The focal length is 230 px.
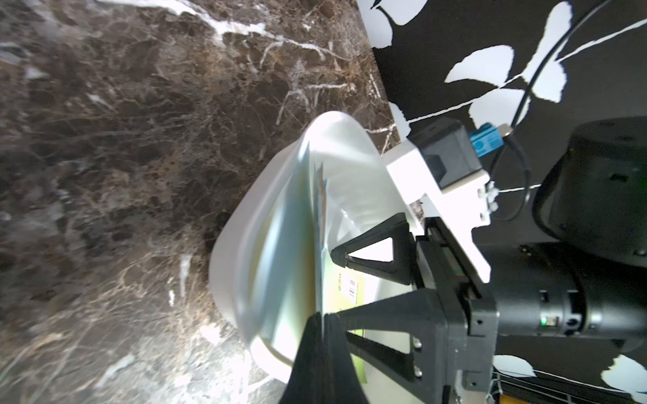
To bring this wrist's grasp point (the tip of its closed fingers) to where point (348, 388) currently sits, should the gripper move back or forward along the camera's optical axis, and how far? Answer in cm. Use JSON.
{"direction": "back", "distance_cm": 3.6}

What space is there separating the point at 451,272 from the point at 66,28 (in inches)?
9.73

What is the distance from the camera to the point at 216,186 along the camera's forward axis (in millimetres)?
162

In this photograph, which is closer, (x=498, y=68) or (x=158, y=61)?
(x=158, y=61)

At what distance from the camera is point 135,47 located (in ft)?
0.450

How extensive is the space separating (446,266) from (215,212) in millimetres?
158

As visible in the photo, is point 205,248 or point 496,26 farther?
point 496,26

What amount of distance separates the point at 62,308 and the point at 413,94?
1.695 feet

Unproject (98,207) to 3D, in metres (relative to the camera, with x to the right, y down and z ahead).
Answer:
(-0.113, 0.006, 0.116)

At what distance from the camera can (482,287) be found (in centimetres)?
12.8

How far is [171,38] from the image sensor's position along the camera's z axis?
0.153 m

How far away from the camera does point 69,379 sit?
0.102 meters

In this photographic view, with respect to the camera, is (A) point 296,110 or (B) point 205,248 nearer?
(B) point 205,248

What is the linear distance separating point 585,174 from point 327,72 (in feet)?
0.800

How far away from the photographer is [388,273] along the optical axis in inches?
8.53

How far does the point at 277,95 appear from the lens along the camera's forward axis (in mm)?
215

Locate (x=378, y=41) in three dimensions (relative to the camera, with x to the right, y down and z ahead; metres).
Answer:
(0.118, -0.282, 0.441)

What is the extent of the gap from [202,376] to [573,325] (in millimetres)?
226

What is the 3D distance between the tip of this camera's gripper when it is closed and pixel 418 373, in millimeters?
85

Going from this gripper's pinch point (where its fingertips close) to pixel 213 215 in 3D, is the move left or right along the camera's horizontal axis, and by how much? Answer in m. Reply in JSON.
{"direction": "left", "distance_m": 0.072}

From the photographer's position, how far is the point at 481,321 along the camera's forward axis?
120mm

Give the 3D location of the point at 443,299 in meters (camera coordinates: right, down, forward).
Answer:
(0.069, 0.053, 0.124)

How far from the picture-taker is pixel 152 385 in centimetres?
12.2

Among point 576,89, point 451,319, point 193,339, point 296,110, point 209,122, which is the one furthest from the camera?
point 576,89

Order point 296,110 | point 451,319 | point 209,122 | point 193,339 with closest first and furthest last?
point 451,319, point 193,339, point 209,122, point 296,110

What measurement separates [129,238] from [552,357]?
2.655 ft

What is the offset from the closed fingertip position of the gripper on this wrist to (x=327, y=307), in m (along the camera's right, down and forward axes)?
(0.009, 0.049, 0.121)
